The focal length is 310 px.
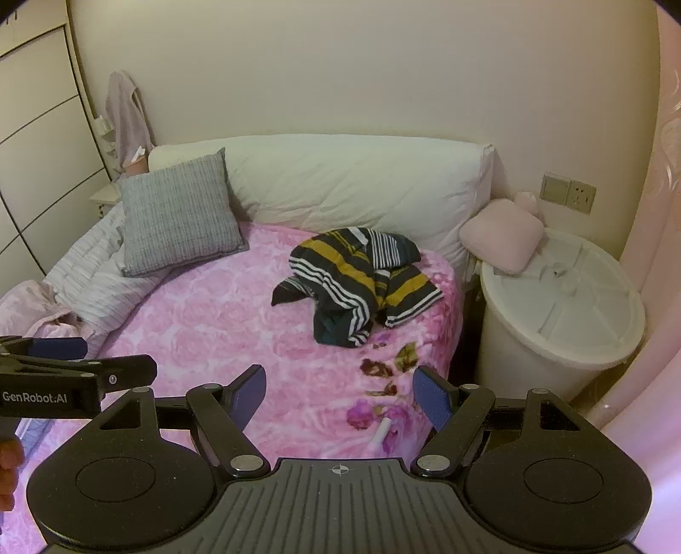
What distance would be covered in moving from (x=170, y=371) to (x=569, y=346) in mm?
893

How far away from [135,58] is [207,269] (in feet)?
3.530

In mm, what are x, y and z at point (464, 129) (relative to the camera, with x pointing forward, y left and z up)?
(632, -330, 393)

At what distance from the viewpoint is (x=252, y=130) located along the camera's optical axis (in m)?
0.956

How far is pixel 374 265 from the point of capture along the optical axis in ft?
2.196

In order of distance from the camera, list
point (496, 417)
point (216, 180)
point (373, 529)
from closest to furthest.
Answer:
point (373, 529)
point (496, 417)
point (216, 180)

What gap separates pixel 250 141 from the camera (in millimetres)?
925

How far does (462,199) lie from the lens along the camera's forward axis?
676 millimetres

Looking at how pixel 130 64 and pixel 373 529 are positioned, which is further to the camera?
pixel 130 64

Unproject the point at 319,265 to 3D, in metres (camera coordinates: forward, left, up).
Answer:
(0.668, 0.013, 0.063)

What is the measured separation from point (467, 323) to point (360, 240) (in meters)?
0.415

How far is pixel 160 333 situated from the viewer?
0.776 meters

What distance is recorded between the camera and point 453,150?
2.088 feet

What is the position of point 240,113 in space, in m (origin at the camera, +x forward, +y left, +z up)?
(0.923, 0.285, 0.610)

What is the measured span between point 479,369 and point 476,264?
0.282m

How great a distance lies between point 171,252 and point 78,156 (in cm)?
155.2

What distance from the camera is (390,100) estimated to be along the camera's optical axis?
676 mm

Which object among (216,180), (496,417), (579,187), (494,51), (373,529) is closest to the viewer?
(373,529)

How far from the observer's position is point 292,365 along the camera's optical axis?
0.641m

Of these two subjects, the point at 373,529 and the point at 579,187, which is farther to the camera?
the point at 579,187

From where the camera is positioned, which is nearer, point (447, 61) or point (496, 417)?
point (496, 417)

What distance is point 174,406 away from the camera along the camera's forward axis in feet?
0.263

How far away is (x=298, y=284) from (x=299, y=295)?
0.096ft
